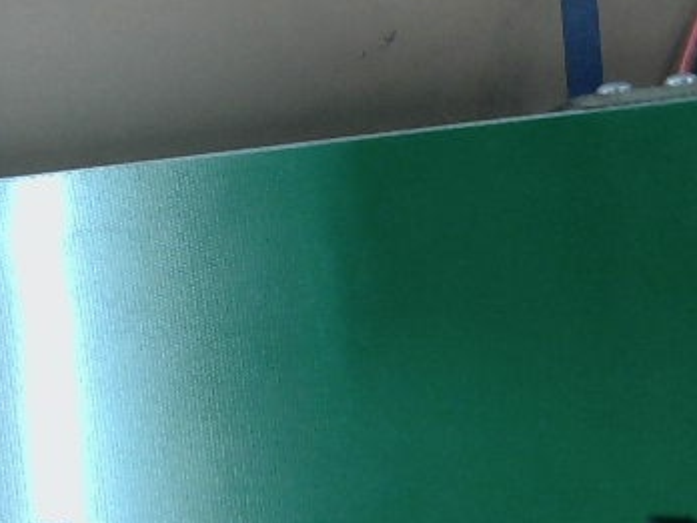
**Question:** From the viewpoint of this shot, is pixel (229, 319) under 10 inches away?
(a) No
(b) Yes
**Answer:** (b) Yes

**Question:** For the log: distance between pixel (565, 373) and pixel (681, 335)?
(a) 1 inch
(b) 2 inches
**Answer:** (a) 1 inch

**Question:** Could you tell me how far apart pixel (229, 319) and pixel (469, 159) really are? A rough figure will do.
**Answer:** 3 inches

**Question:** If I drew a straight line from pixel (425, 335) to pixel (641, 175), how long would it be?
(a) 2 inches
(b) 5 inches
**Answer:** (a) 2 inches

